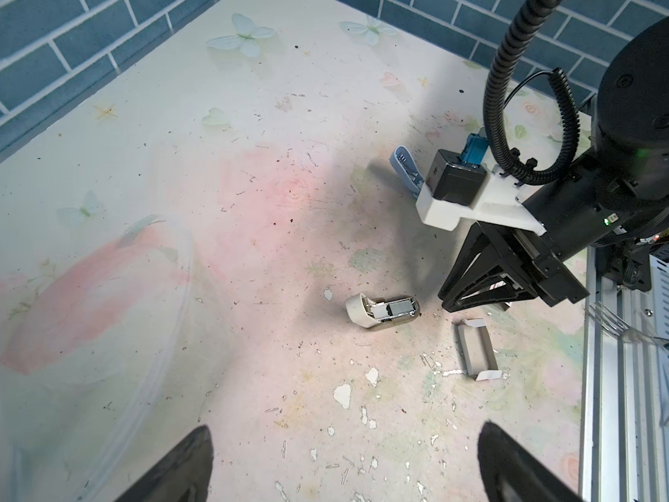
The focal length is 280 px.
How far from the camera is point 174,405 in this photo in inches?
9.91

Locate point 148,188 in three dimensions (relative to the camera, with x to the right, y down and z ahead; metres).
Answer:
(-0.223, -0.069, 0.352)

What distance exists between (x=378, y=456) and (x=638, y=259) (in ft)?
1.434

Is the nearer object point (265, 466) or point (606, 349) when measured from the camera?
point (265, 466)

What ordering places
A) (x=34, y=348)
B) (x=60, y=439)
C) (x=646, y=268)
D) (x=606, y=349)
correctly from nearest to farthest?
(x=60, y=439)
(x=34, y=348)
(x=606, y=349)
(x=646, y=268)

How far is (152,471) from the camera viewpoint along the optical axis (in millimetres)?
71

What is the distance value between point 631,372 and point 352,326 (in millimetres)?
345

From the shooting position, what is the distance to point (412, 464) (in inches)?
9.83

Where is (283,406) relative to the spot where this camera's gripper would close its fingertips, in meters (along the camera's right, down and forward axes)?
(-0.051, 0.081, 0.170)

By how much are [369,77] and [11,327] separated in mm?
550

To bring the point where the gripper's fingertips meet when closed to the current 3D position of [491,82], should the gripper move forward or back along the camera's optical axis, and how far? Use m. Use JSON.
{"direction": "forward", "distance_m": 0.059}

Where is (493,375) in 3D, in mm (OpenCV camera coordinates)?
(167, 123, 281)

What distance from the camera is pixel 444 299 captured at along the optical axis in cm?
27.3

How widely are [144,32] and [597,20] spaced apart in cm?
75.4

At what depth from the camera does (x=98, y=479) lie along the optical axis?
0.728 feet

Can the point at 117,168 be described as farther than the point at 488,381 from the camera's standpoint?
Yes

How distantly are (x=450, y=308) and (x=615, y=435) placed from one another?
0.769 ft

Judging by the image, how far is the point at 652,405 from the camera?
29.9 centimetres

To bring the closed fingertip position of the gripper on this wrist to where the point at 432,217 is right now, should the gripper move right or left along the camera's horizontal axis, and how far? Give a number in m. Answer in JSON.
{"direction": "right", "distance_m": 0.070}

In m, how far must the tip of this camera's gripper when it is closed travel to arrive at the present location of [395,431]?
0.209

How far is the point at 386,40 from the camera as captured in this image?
0.557m

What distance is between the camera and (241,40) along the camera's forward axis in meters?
0.501

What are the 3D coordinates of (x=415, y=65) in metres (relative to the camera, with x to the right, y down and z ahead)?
(0.148, -0.311, 0.534)

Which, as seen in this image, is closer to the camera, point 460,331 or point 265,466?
point 265,466

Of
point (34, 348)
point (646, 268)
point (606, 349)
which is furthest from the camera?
point (646, 268)

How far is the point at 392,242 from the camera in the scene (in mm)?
357

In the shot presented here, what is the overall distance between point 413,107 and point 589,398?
44.6 cm
